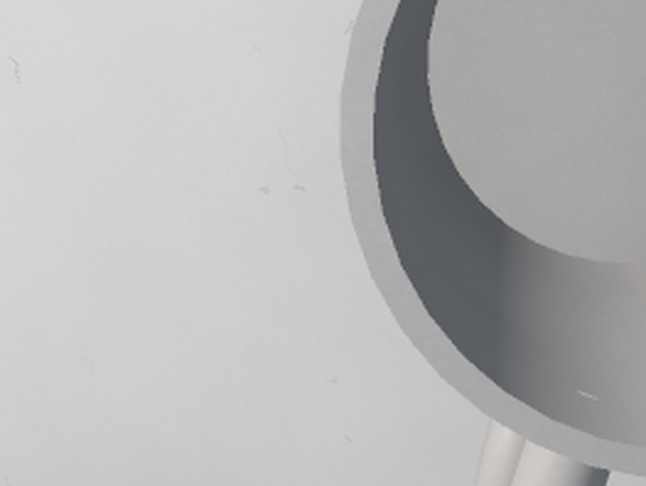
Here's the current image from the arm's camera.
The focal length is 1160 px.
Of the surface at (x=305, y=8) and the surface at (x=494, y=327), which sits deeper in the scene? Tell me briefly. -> It's the surface at (x=305, y=8).
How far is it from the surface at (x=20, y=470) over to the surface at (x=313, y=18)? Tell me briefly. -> It's about 3.6 inches.
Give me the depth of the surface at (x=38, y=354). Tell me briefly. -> It's roughly 7.9 inches from the lens.
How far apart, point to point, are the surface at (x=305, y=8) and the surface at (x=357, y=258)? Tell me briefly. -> Around 1.6 inches, point to point.
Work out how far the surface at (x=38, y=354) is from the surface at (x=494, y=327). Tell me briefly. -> Around 3.9 inches, point to point.
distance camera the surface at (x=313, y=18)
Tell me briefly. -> I'd say 7.1 inches.
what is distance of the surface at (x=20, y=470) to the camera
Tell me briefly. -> 8.1 inches.
